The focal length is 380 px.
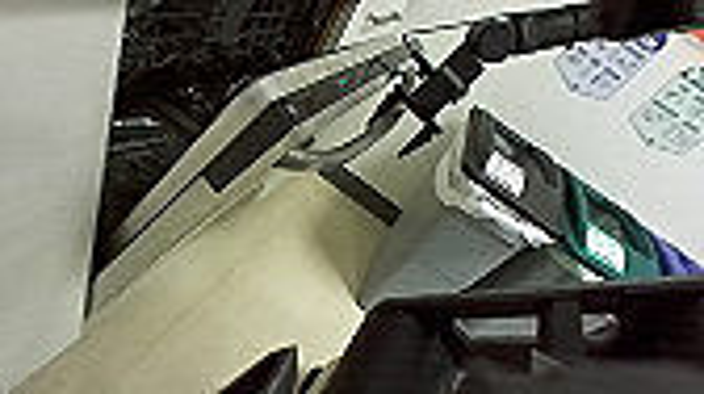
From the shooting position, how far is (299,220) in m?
1.480

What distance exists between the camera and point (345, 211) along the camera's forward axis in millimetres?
1664

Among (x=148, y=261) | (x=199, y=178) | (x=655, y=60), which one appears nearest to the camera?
(x=199, y=178)

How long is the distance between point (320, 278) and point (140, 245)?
2.805ft

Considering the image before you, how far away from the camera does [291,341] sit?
3.626 feet

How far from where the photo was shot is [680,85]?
3.730 ft

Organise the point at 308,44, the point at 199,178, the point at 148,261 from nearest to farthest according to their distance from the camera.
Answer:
the point at 199,178 < the point at 148,261 < the point at 308,44

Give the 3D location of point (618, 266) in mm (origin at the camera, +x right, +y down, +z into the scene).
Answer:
(626, 163, 891)

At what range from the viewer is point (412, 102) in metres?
0.676

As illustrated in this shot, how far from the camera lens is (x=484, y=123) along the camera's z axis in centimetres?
109.4

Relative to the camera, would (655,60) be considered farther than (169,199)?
Yes

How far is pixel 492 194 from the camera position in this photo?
2.870ft

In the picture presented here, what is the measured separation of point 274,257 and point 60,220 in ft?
2.699

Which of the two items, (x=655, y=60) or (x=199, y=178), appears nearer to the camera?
(x=199, y=178)

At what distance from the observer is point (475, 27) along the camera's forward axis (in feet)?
2.080

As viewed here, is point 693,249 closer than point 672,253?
No

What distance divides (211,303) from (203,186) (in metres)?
0.728

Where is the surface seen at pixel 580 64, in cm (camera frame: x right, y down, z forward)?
(72.8, -42.0, 120.9)

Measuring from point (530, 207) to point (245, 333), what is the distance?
81.2cm

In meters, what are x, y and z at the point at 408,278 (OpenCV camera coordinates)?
(0.172, 0.249, 1.152)

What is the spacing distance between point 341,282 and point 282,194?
432 mm

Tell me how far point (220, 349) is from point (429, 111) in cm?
79.9

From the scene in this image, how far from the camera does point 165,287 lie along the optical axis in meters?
1.034
